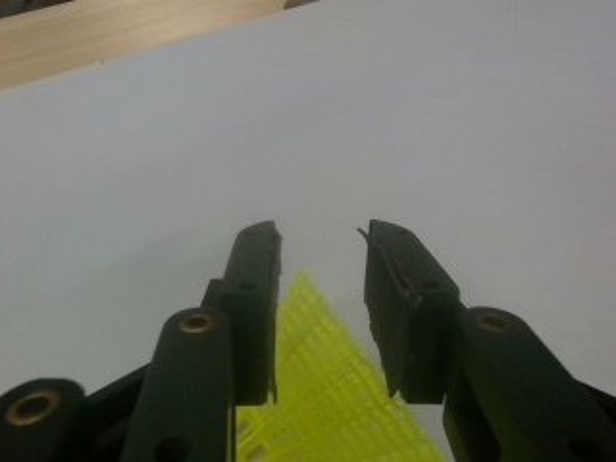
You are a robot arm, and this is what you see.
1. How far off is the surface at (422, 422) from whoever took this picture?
In this image, the depth of the surface at (422, 422) is roughly 13.8 cm.
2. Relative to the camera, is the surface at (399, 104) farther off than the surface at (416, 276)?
yes
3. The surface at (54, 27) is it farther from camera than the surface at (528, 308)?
yes
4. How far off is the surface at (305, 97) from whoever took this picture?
Along the camera's viewing axis, the surface at (305, 97) is 22.5 cm out.
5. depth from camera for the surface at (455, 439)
The surface at (455, 439) lies at roughly 7.2 cm from the camera.
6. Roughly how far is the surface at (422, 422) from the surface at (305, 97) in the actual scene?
The distance of the surface at (422, 422) from the surface at (305, 97) is about 16.5 cm.
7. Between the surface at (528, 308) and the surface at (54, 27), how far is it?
A string stretched from the surface at (54, 27) to the surface at (528, 308) would measure 33.1 cm.
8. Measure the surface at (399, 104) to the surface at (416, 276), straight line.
The distance separating the surface at (399, 104) and the surface at (416, 276) is roughly 16.8 cm.
